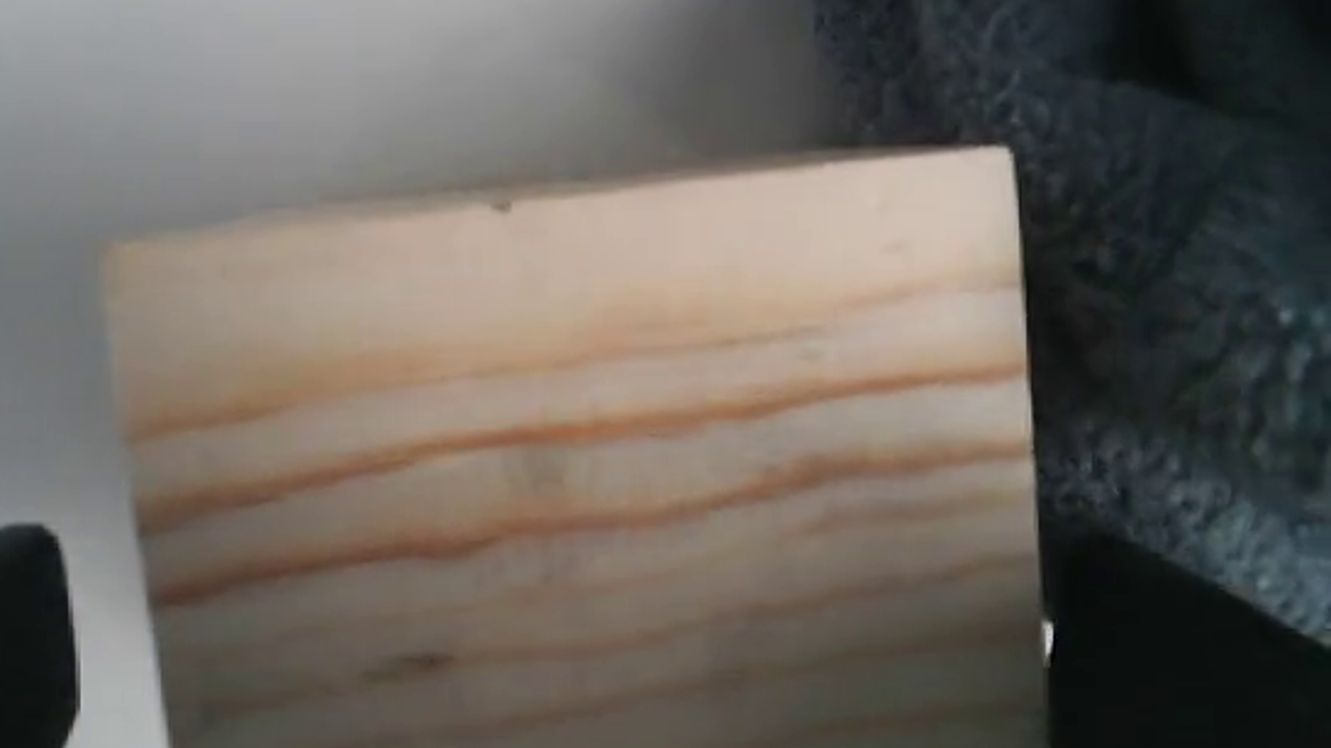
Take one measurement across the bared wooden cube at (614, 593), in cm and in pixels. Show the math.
Real size ~ 7.7 cm
Edges: (155, 630), (1037, 560)
Size in pixels = sqrt((1037 - 155)**2 + (630 - 560)**2) = 885 px
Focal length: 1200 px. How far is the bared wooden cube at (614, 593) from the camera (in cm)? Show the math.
Distance from the camera = focal length * real size / size in pixels = 1200 * 7.7 / 885 = 10.4 cm
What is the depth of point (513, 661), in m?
0.105
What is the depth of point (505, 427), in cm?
10.2
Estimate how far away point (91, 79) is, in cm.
17.7
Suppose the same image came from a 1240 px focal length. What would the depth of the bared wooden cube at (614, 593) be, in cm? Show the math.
Distance from the camera = focal length * real size / size in pixels = 1240 * 7.7 / 885 = 10.8 cm
